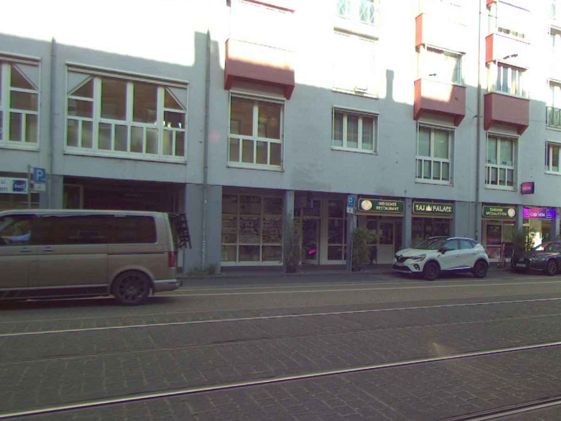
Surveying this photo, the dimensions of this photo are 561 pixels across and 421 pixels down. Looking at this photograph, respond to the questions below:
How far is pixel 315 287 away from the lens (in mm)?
12595

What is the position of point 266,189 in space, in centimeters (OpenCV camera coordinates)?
(-57, -87, 2057)

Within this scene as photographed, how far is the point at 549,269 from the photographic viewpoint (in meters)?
19.4

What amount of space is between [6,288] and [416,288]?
919 centimetres

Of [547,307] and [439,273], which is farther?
[439,273]

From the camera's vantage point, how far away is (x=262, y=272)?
16.6 metres

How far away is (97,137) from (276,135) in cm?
621

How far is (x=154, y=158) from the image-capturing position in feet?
52.6

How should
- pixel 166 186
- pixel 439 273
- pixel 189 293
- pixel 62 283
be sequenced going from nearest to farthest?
pixel 62 283 < pixel 189 293 < pixel 439 273 < pixel 166 186

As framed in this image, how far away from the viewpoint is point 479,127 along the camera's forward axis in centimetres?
2139

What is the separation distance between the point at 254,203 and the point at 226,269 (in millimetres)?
4602

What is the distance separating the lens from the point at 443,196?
20662 millimetres

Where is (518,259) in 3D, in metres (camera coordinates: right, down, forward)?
(10.82, 2.12, 19.91)

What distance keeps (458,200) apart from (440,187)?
1.24 m

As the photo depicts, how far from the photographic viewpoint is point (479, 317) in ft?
23.7

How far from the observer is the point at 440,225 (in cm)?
2814

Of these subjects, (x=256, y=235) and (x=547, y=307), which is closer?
(x=547, y=307)

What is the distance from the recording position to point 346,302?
8.63 metres

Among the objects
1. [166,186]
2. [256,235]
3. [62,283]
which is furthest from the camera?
[166,186]

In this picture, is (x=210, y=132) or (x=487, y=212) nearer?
(x=210, y=132)

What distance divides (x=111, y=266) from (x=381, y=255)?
15763mm

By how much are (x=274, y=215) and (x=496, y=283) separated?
10.1 metres

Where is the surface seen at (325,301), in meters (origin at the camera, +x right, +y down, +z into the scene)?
(0.88, 1.68, 8.72)
